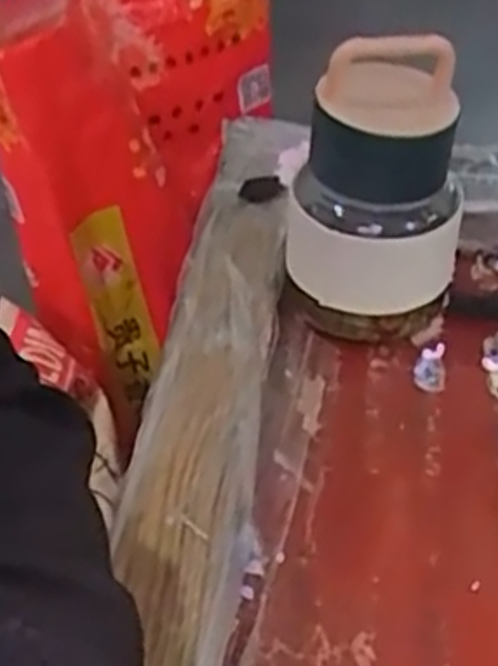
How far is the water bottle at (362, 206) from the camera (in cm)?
44.9
